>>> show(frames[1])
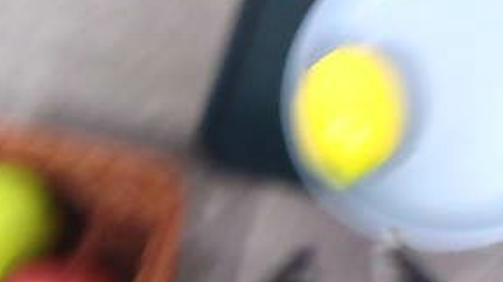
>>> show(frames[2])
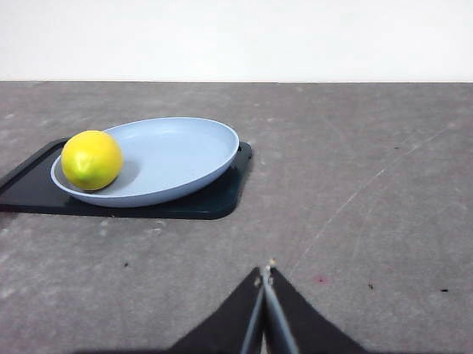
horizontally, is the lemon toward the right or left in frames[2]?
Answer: Left.
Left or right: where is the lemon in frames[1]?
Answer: Right.
